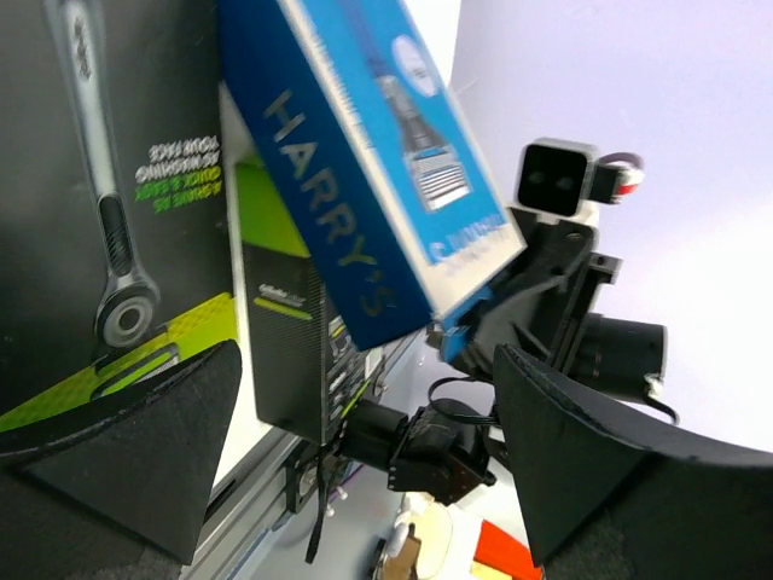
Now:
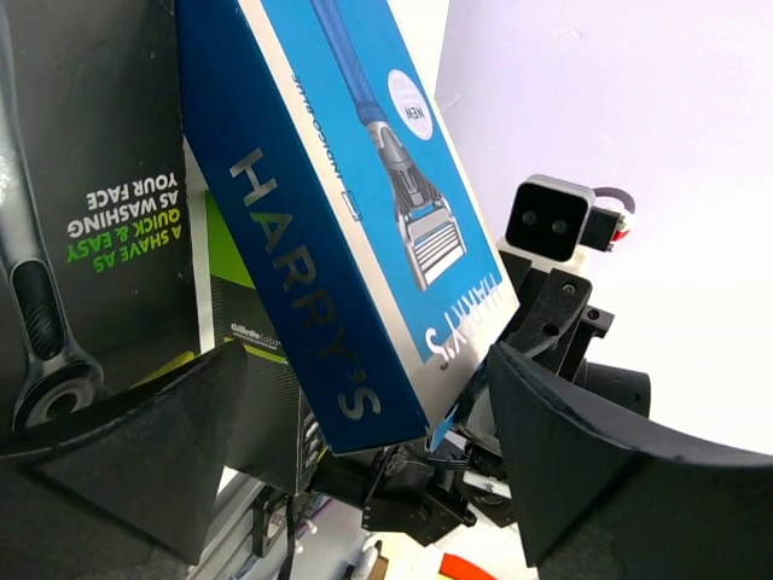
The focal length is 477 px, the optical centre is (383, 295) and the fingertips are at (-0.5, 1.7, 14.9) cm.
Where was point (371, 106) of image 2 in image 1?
[380, 63]
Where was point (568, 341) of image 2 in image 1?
[576, 285]
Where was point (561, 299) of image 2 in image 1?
[566, 245]
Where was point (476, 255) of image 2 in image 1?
[480, 196]
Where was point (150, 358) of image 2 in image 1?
[195, 292]
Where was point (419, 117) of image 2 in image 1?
[425, 77]
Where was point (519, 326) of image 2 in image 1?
[526, 269]
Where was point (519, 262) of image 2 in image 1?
[526, 215]
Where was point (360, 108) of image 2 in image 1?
[371, 63]
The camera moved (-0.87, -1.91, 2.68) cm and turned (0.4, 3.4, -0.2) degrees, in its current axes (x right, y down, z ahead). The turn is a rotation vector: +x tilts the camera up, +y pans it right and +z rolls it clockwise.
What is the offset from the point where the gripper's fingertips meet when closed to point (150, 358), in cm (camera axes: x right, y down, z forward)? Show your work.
In image 1: (195, 292)
Lens distortion: small
Corrected for the turn = (195, 292) rotated by (-0.4, -3.4, 0.2) degrees = (161, 295)
Shift in y = 295 - 358 = -63 px
Pixels from centre = 295 - 295 = 0 px
Depth = (focal length * move down - pixels from centre * move ahead) / shift = (477 * (-1.91) - 0 * 2.68) / (-63) = (-911.07 - 0) / (-63) = -911.07 / (-63) = 14.5 cm
Right of the camera = (x - centre x) * depth / focal length = (150 - 383) * 14.5 / 477 = -7.1 cm
Down from the camera = (y - centre y) * depth / focal length = (358 - 295) * 14.5 / 477 = 1.9 cm
Offset = (right, down, depth) - fingertips = (-7.1, 1.9, 14.5) - (-0.5, 1.7, 14.9) = (-6.6, 0.2, -0.4) cm
Would closing now pinch that exact spot? no
